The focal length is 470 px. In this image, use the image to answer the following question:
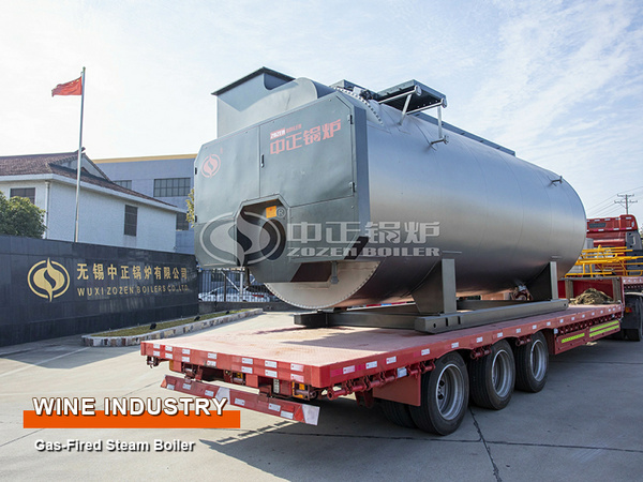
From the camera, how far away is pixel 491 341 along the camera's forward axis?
5.54 m

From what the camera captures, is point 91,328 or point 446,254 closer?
point 446,254

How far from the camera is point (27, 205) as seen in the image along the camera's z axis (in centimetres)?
1795

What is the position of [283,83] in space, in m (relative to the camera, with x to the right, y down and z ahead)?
(-0.48, -1.98, 5.93)

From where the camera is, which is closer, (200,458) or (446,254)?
(200,458)

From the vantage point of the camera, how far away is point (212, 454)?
4.35 m

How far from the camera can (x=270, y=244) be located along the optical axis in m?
5.33

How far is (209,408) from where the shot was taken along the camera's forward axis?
18.9 ft

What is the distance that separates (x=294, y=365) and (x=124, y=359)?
262 inches

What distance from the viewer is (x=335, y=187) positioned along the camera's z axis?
4543mm

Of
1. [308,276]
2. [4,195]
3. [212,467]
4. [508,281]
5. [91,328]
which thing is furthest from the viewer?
[4,195]

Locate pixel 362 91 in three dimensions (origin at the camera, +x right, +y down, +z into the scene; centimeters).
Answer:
(48, -175, 555)

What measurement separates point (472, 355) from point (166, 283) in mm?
13035

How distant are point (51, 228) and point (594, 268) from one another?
20.0 meters

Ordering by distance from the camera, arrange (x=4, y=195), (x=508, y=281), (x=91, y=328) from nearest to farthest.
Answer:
1. (x=508, y=281)
2. (x=91, y=328)
3. (x=4, y=195)

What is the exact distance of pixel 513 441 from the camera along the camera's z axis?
4.64 m

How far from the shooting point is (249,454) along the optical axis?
435 cm

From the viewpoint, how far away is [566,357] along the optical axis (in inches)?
369

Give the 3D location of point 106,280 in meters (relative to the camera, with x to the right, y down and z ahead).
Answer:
(-6.20, 1.13, 13.68)

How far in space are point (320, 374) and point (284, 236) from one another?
6.58 ft

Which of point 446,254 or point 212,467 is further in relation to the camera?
point 446,254

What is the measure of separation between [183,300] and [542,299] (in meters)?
12.5

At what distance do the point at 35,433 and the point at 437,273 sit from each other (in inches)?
189
